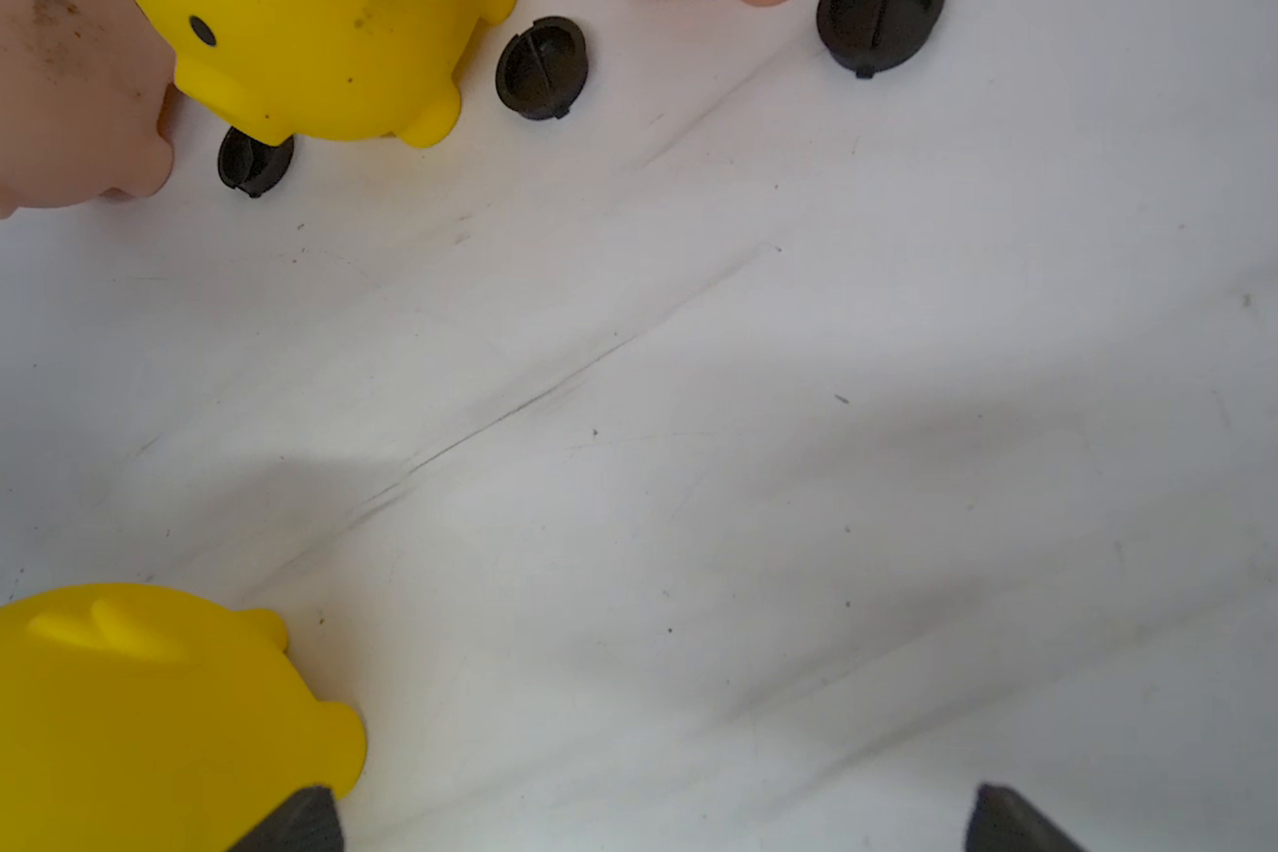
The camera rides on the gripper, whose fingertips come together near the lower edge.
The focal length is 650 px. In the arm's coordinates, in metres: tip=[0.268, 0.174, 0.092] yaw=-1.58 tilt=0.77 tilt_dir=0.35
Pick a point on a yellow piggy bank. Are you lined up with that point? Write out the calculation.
Yellow piggy bank: at (315, 8)
Going straight down, the gripper lands at: (755, 748)
Offset right in the image ≈ -0.102 m
Offset up in the image ≈ 0.182 m
Image right, in the arm's axes = (cos(yaw), sin(yaw)) = (cos(-1.58), sin(-1.58)) = (-0.009, -1.000)
Image up, in the arm's axes = (-sin(yaw), cos(yaw)) = (1.000, -0.009)
Move = offset right × image right + offset up × image up = -0.102 × (-0.009, -1.000) + 0.182 × (1.000, -0.009) = (0.183, 0.100) m
New position = tip + move = (0.268, 0.174) + (0.183, 0.100) = (0.451, 0.274) m
Distance to move = √(0.183² + 0.100²) = 0.209 m
Lined up (within 0.02 m)? 0.209 ≥ 0.02, so no
